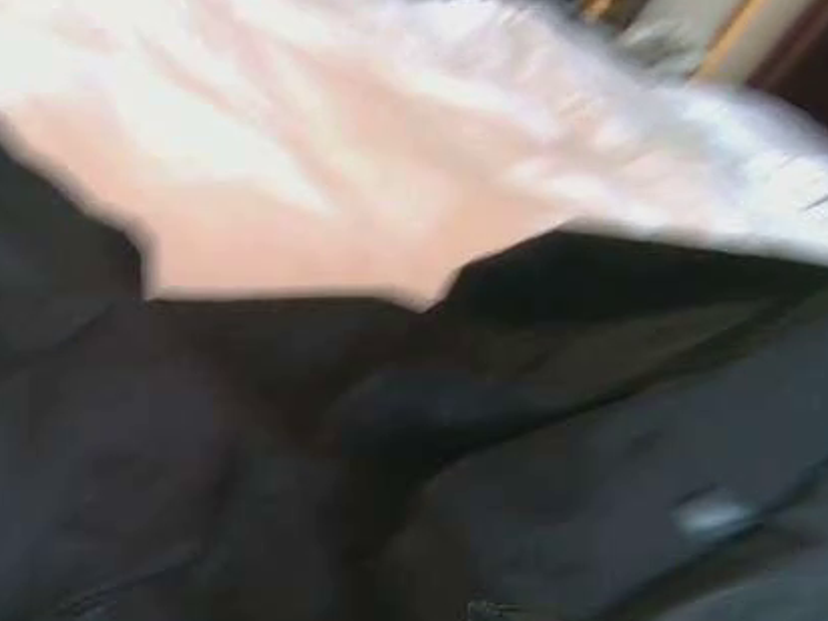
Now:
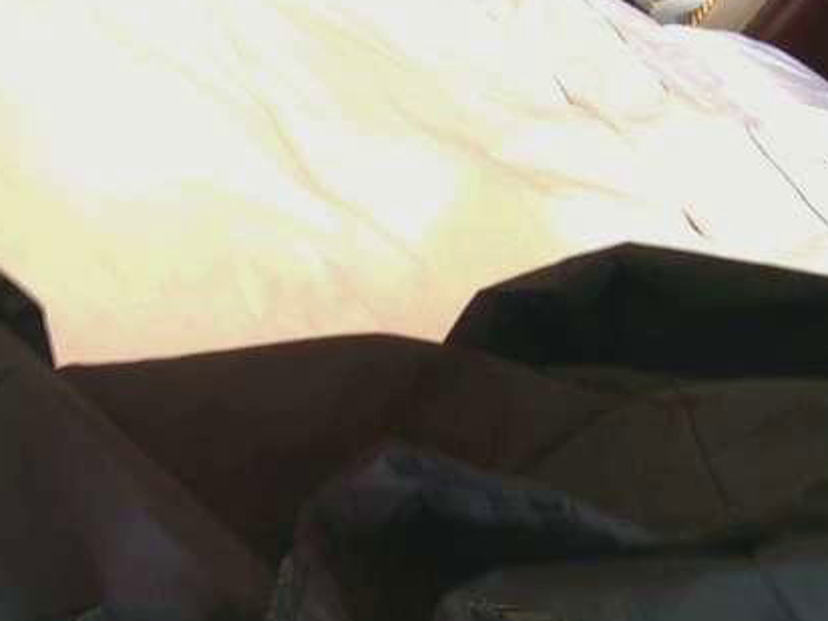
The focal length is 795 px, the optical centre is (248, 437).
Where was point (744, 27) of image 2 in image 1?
[745, 79]
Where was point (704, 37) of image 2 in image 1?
[700, 89]
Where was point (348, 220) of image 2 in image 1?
[362, 233]
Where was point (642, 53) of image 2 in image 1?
[632, 104]
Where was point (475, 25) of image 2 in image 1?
[479, 83]
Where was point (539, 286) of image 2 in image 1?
[506, 269]
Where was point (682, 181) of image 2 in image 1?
[661, 210]
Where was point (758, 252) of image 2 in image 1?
hidden
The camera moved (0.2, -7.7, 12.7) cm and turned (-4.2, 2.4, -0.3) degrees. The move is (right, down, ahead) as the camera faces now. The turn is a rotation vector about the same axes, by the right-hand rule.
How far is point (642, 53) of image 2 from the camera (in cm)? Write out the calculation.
Match in image 1: (632, 104)
Lens distortion: small
With the camera's turn undone = (632, 104) rotated by (4.2, -2.4, 0.3) degrees = (606, 43)
Disparity in x = 606 − 642 = -36 px
Pixels from centre = 606 − 248 = 358 px
Depth = (focal length × move right − pixels from centre × move ahead) ÷ disparity = (795 × 0.2 − 358 × 12.7) ÷ (-36) = (159 − 4546.6) ÷ (-36) = -4387.6 ÷ (-36) = 121.9 cm
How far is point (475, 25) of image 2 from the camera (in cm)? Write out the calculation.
Match in image 1: (479, 83)
Lens distortion: small
With the camera's turn undone = (479, 83) rotated by (4.2, -2.4, 0.3) degrees = (453, 16)
Disparity in x = 453 − 475 = -22 px
Pixels from centre = 453 − 248 = 205 px
Depth = (focal length × move right − pixels from centre × move ahead) ÷ disparity = (795 × 0.2 − 205 × 12.7) ÷ (-22) = (159 − 2603.5) ÷ (-22) = -2444.5 ÷ (-22) = 111.1 cm
